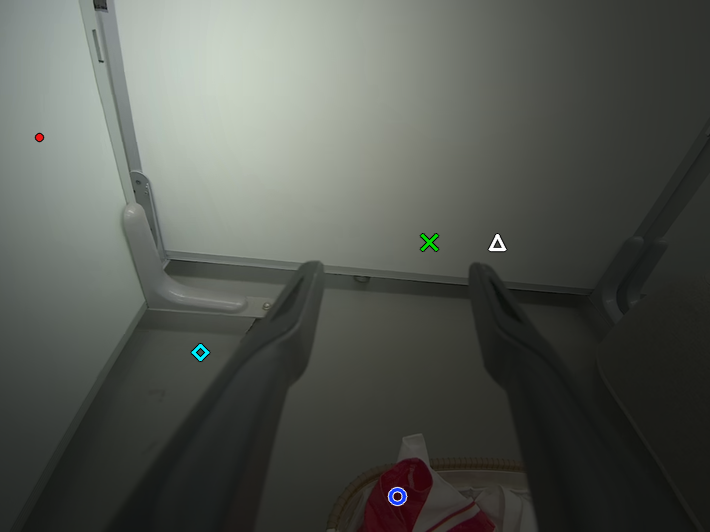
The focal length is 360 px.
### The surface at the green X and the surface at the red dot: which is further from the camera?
the surface at the green X

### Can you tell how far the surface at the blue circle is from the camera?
0.344 m

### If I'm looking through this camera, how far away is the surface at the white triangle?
0.715 m

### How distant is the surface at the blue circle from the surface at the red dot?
0.478 m

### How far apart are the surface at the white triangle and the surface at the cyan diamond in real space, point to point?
0.595 m

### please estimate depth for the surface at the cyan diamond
0.647 m

